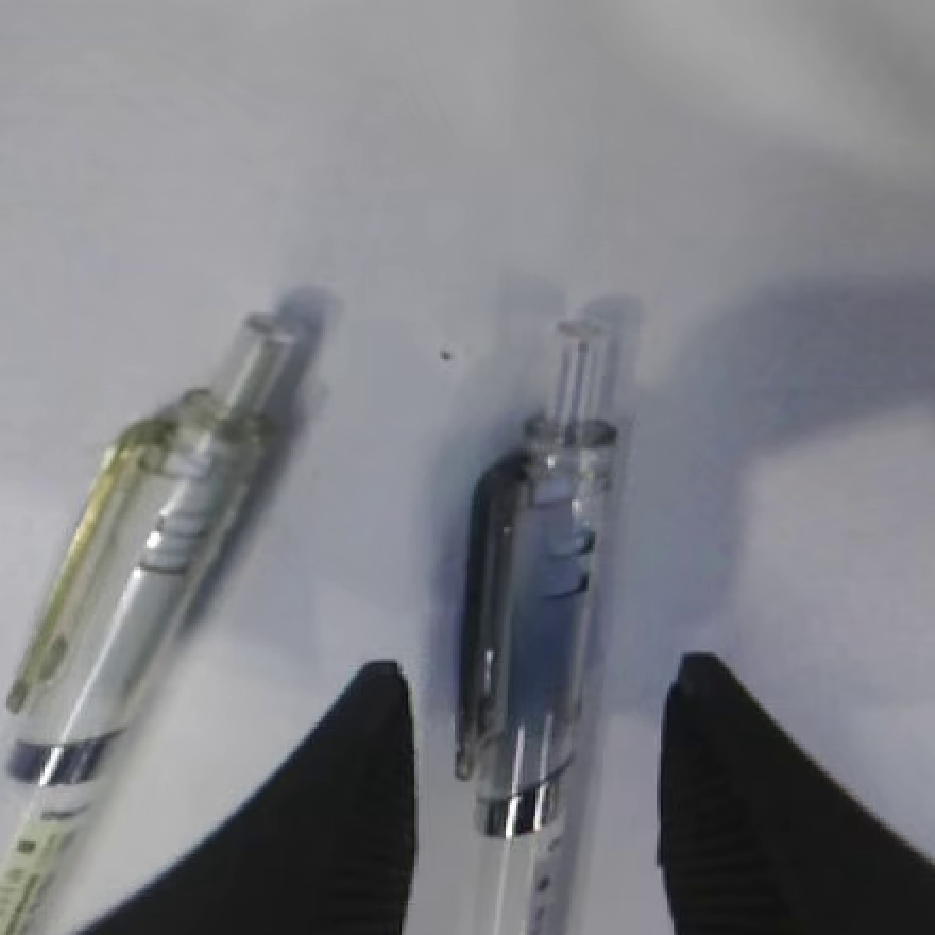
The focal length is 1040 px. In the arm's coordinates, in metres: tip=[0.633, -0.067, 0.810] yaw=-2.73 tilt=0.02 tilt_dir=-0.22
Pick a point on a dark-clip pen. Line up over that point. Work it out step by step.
Dark-clip pen: pixel (532, 661)
Going straight down, the gripper lands at: (529, 677)
Gap right in the image ≈ 0.001 m
Gap up in the image ≈ 0.002 m
Image right, in the arm's axes = (cos(yaw), sin(yaw)) = (cos(-2.73), sin(-2.73)) = (-0.916, -0.400)
Image up, in the arm's axes = (-sin(yaw), cos(yaw)) = (0.400, -0.916)
Move = gap right × image right + gap up × image up = 0.001 × (-0.916, -0.400) + 0.002 × (0.400, -0.916) = (0.000, -0.002) m
New position = tip + move = (0.633, -0.067) + (0.000, -0.002) = (0.633, -0.069) m
Distance to move = √(0.000² + (-0.002)²) = 0.002 m
Lined up before moving (within 0.02 m)? 0.002 < 0.02, so yes
